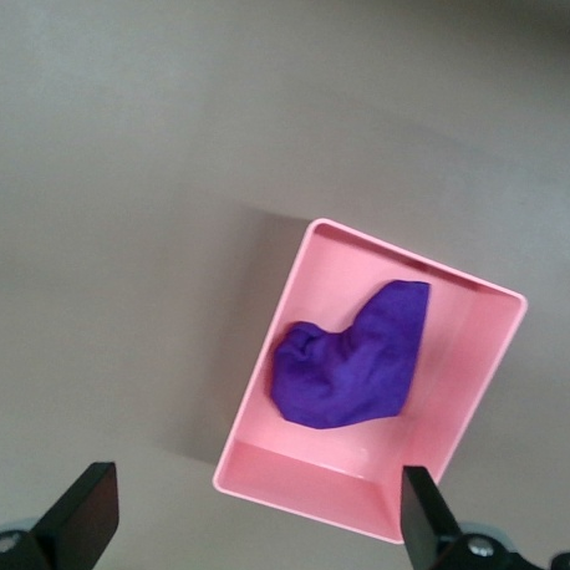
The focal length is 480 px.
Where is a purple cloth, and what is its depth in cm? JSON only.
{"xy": [350, 376], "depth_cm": 58.2}
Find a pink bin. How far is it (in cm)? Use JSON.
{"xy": [327, 476], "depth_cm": 63.5}
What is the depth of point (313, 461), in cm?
64.6
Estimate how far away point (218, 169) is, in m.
0.550
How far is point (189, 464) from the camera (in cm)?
64.0
